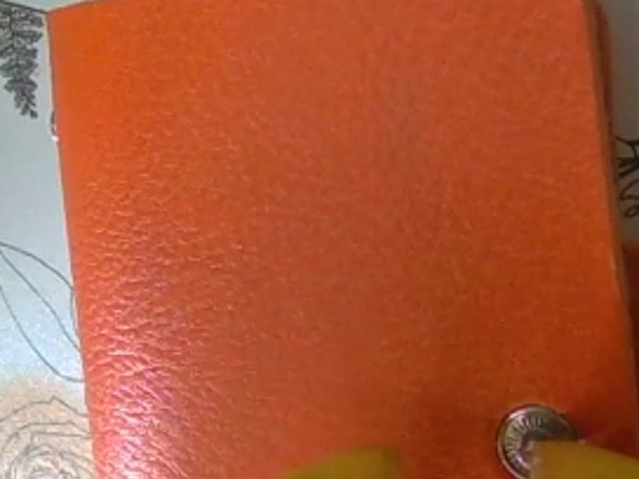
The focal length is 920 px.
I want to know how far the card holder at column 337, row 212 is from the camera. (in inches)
3.8 in
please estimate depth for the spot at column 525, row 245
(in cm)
8.9 cm
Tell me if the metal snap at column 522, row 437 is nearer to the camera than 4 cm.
nope
